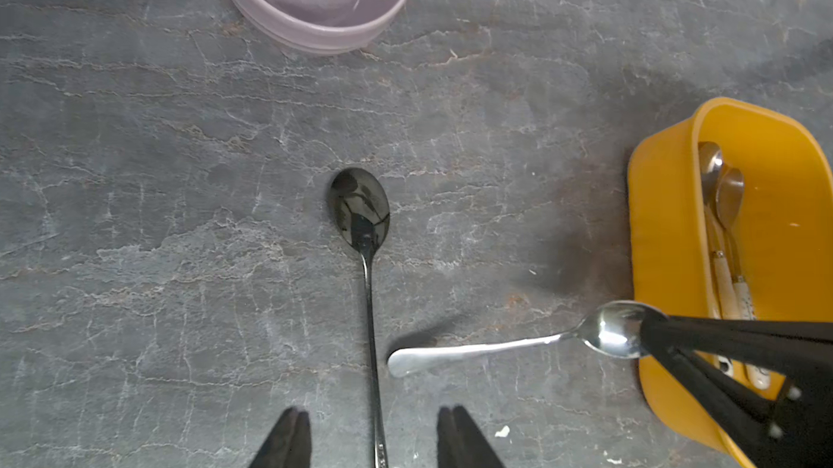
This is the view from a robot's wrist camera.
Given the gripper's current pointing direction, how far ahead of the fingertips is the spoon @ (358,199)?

170 millimetres

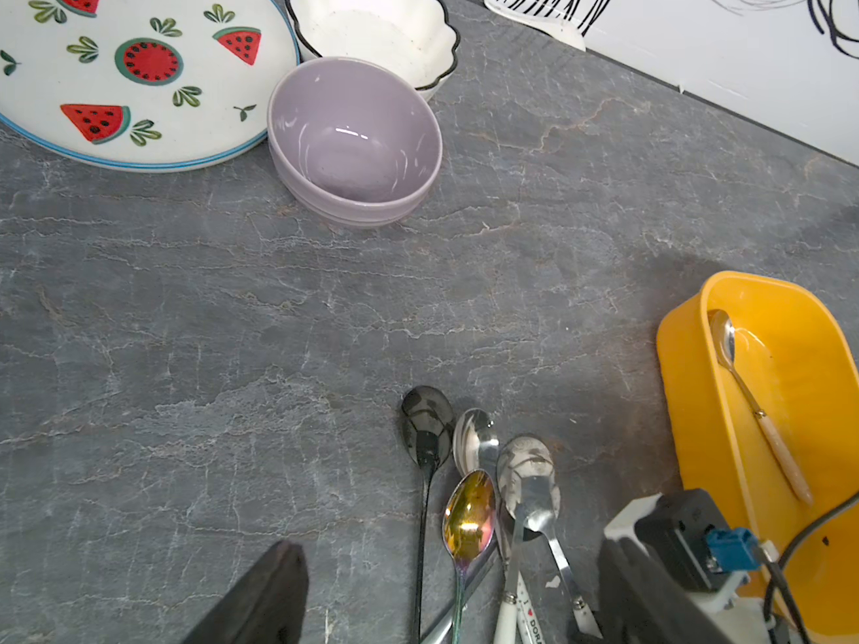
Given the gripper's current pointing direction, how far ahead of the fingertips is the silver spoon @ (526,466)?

165 millimetres

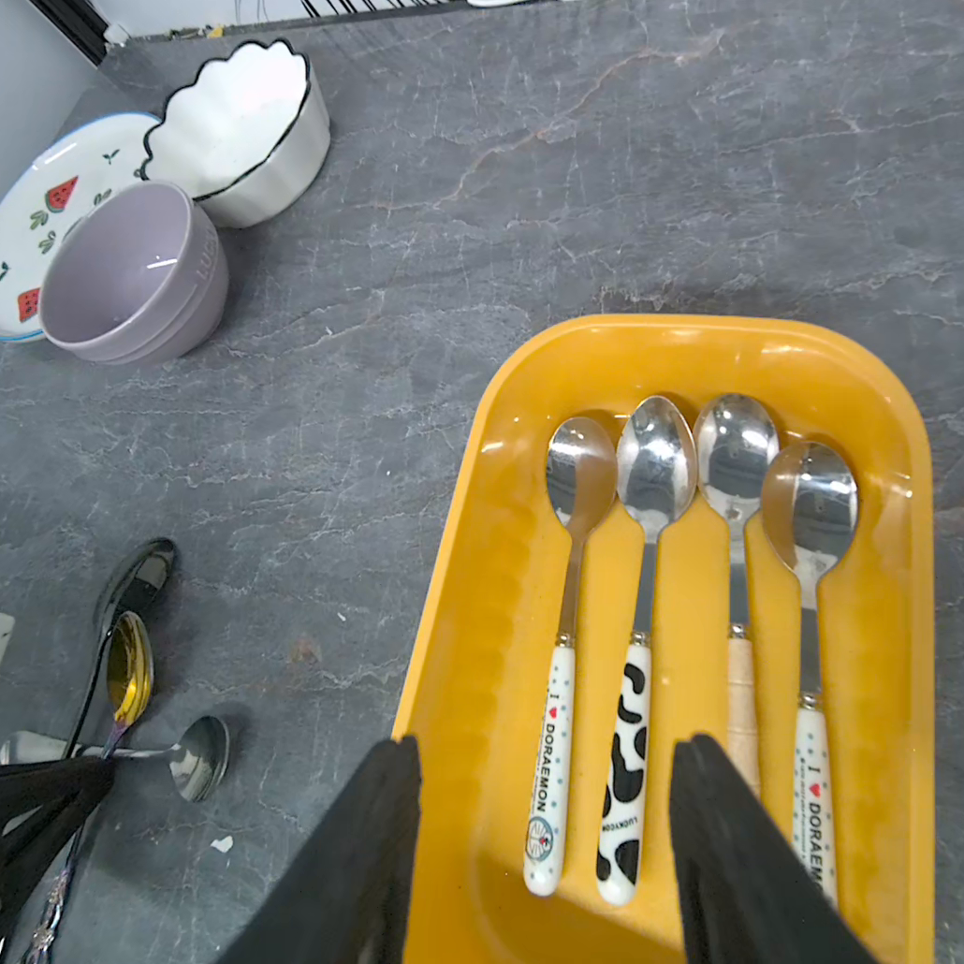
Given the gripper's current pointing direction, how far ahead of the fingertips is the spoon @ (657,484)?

168 millimetres

